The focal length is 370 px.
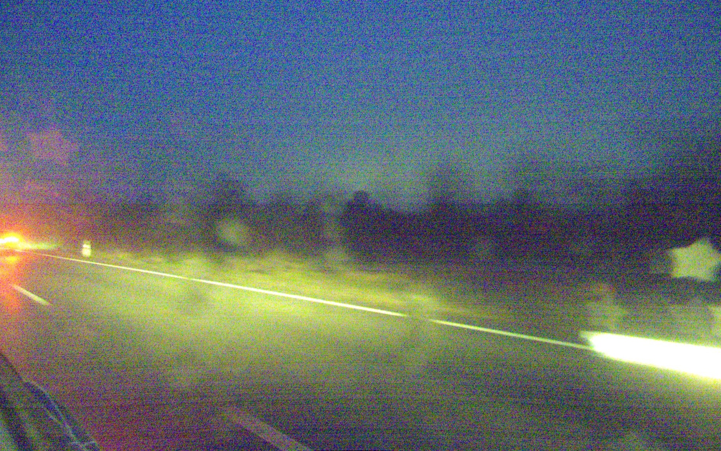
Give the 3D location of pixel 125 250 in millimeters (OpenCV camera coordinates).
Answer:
(-15786, 1792, 25791)

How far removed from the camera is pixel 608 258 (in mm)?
8968

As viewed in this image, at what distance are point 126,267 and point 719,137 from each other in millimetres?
20967

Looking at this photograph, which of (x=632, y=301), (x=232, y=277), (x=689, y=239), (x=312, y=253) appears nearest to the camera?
(x=632, y=301)

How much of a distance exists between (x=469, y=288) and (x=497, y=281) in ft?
2.25

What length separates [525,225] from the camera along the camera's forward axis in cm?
1072

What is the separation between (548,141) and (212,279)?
37.3 feet

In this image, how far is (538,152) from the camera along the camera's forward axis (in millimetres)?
12060

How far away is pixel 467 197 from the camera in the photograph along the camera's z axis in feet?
43.0

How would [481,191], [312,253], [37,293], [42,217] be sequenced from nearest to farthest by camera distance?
[37,293]
[481,191]
[312,253]
[42,217]

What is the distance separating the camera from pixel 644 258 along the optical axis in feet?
27.7

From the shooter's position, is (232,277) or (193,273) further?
(193,273)

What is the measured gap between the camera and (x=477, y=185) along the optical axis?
12967 mm

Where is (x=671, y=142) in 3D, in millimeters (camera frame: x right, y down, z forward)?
(8266, -2076, 9796)

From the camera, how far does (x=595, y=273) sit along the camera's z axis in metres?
8.30

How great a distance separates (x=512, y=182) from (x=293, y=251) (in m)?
8.70

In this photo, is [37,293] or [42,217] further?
[42,217]

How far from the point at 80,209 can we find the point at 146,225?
47.0 feet

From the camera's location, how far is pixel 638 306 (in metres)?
6.43

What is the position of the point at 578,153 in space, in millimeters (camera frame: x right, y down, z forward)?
(6423, -1968, 10772)

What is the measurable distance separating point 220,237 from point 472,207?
13228 millimetres

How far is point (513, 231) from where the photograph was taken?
10761 mm
